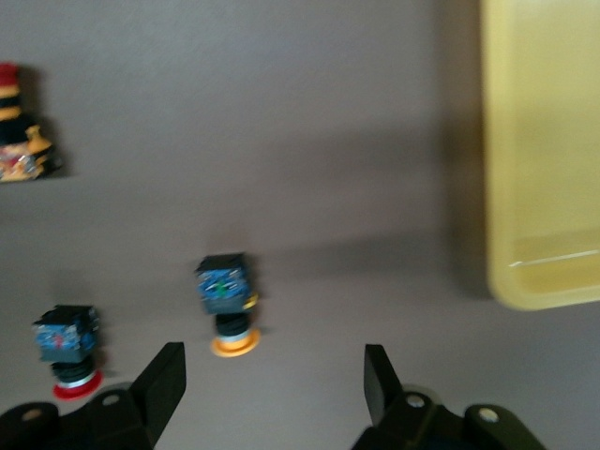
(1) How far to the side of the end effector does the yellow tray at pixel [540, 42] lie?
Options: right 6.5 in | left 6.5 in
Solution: right 6.5 in
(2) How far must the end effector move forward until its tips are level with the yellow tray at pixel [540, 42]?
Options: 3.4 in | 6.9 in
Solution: 3.4 in
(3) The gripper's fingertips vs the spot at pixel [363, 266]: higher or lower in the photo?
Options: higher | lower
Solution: lower
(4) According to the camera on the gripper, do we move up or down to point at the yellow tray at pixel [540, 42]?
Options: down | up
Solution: up
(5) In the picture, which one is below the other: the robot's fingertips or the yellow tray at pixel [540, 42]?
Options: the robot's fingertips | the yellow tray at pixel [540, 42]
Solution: the robot's fingertips
